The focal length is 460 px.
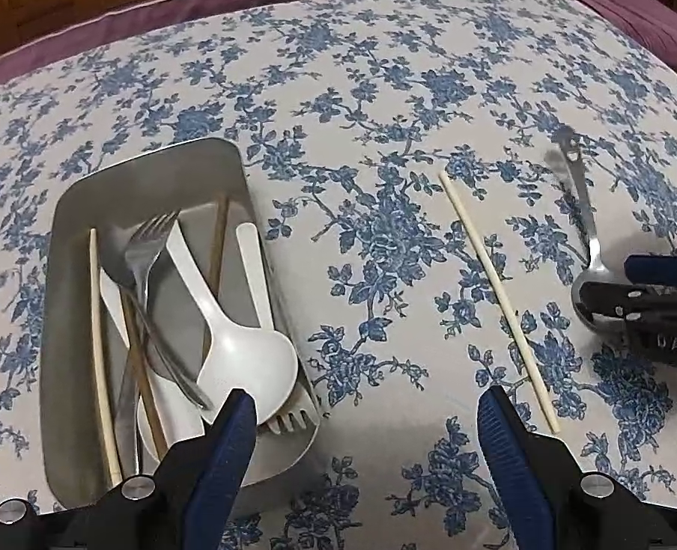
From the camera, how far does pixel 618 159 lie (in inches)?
13.06

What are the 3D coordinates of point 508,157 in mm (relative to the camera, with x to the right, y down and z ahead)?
(130, -91, 331)

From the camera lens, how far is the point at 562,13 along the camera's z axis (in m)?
0.546

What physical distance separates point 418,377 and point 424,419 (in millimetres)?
23

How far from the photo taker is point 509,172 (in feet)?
1.053

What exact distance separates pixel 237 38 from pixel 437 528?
525mm

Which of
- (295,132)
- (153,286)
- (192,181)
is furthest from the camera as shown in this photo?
(295,132)

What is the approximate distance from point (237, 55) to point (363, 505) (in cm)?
45.5

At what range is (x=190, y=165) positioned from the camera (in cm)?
28.3

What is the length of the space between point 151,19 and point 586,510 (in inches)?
43.54

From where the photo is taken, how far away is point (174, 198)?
0.298 m

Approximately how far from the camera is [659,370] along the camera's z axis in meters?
0.217

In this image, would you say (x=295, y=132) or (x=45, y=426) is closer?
(x=45, y=426)

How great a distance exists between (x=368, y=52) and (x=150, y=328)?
358 millimetres

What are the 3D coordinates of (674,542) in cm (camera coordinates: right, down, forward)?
(6.1, 5.0, 5.7)

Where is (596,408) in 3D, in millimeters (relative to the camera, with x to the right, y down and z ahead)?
(136, 71, 209)

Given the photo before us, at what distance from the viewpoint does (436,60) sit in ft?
1.414

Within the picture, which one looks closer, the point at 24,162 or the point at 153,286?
the point at 153,286

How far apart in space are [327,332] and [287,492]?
3.62 inches

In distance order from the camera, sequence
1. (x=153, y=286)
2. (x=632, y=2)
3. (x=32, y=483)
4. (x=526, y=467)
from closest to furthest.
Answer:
(x=526, y=467)
(x=32, y=483)
(x=153, y=286)
(x=632, y=2)

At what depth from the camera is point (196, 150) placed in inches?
10.81

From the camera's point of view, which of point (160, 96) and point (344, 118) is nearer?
point (344, 118)

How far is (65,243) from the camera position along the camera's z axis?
246 mm
